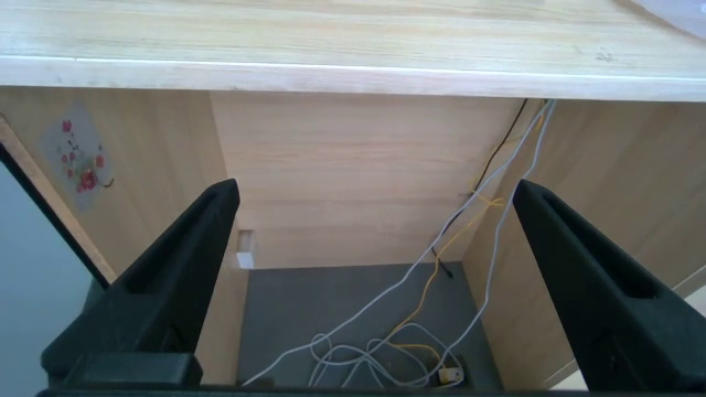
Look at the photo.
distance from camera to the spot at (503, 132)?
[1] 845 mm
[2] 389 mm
[1]
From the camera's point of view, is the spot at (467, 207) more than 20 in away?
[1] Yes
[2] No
[1]
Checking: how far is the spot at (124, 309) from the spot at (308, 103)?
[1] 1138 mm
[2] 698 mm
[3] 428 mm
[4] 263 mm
[2]
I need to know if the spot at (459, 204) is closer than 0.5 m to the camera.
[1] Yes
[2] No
[2]
